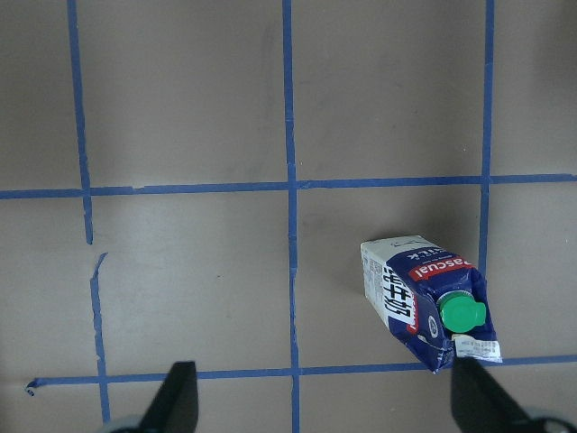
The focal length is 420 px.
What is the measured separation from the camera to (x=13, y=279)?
50.6 cm

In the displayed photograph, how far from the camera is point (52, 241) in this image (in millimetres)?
502

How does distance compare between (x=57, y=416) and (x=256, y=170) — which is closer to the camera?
(x=256, y=170)

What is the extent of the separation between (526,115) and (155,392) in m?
0.578

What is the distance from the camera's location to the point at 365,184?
50.7 cm

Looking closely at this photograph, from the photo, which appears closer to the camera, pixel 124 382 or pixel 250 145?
pixel 250 145

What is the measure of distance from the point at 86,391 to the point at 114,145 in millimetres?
315

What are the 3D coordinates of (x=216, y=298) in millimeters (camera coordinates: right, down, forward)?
(-96, 105, 520)

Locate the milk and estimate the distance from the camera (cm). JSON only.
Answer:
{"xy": [424, 303], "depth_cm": 34.8}

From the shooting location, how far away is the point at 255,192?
50.3 centimetres

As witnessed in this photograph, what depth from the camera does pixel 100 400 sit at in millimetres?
533

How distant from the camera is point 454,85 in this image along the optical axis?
495mm

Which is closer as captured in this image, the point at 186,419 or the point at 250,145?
the point at 186,419

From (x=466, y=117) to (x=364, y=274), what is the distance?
8.87 inches

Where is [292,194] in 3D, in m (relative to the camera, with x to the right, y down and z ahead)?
(-0.002, -0.023, 0.505)

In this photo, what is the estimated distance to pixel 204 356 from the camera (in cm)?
53.0

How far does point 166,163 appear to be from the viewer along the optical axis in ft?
1.621

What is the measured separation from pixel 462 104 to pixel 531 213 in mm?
163
